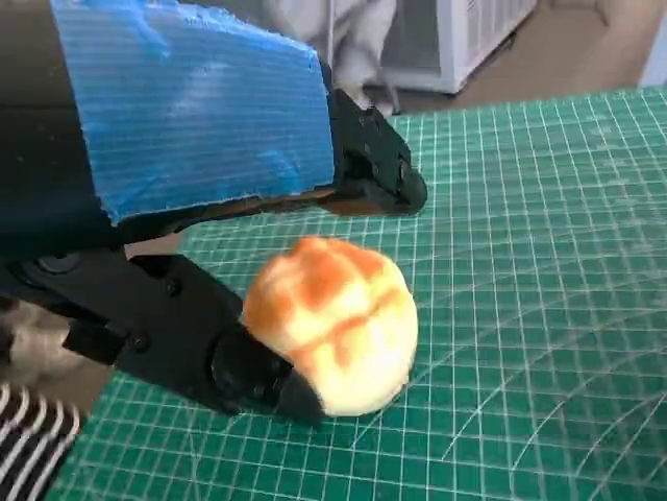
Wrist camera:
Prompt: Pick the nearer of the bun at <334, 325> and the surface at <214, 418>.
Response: bun at <334, 325>

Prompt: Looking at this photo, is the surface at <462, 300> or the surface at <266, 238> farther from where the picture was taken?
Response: surface at <266, 238>

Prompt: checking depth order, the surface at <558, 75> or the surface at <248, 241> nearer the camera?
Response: surface at <248, 241>

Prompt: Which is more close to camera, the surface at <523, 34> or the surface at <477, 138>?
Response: surface at <477, 138>

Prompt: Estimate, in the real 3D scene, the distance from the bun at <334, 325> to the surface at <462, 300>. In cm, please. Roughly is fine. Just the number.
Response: 7

